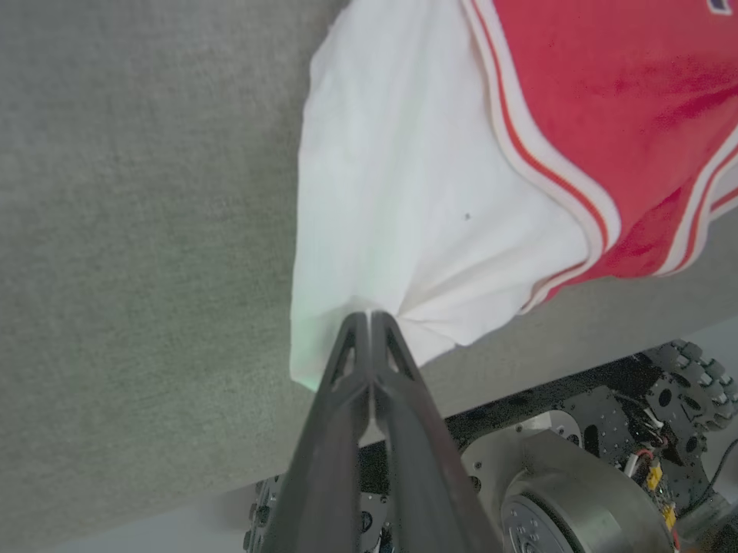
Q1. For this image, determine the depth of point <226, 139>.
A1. Around 140 mm.

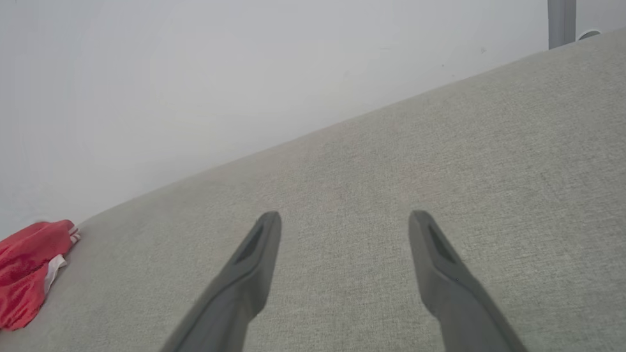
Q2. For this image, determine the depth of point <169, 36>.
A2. Around 531 mm.

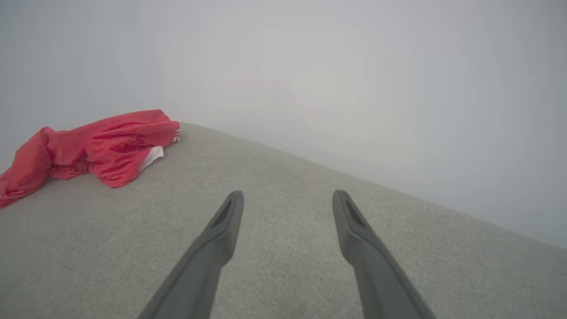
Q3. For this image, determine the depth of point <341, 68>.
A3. Around 441 mm.

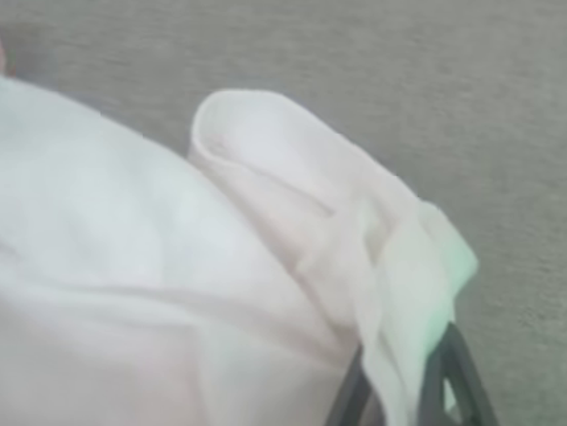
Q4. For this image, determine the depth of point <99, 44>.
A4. Around 251 mm.

